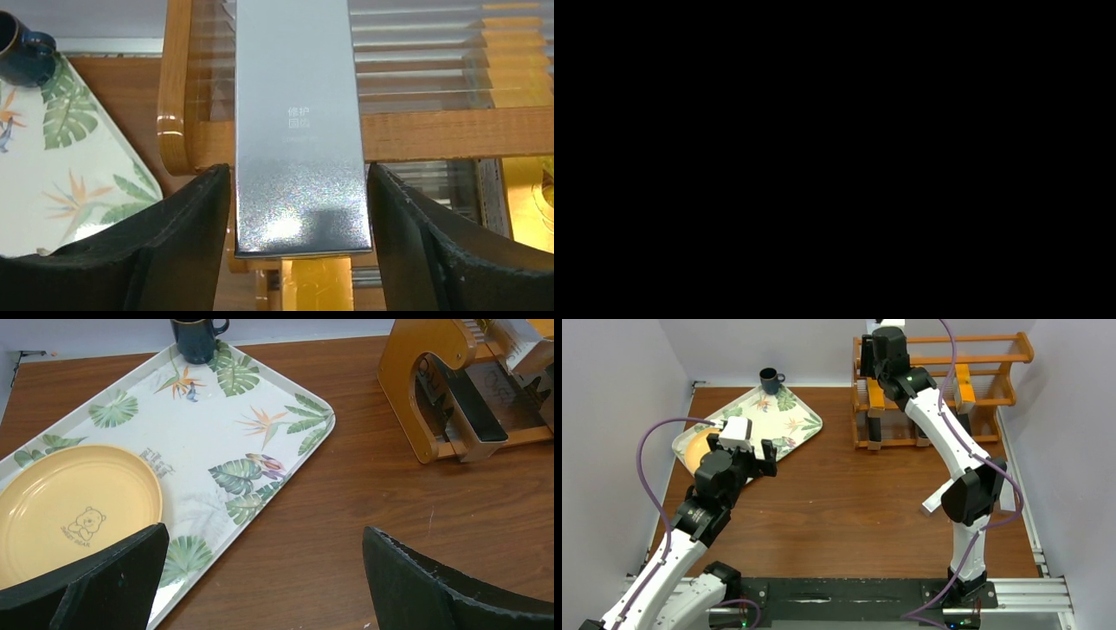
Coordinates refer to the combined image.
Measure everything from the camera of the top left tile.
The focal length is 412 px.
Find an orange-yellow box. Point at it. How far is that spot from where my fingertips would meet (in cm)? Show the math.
Where the fingertips would meet: pixel (297, 173), depth ~ 14.9 cm
Orange-yellow box: pixel (317, 300), depth ~ 22.5 cm
Forward = object depth - fingertip depth = 22.5 - 14.9 = 7.6 cm
Right of the fingertips ~ 1.0 cm
Down from the fingertips ~ 7.9 cm
Distance = sqrt(forward**2 + right**2 + down**2) = sqrt(7.6**2 + 1.0**2 + 7.9**2) = 11.0 cm
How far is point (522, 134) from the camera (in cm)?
16.2
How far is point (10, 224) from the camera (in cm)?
44.4
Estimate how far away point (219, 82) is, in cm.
19.1
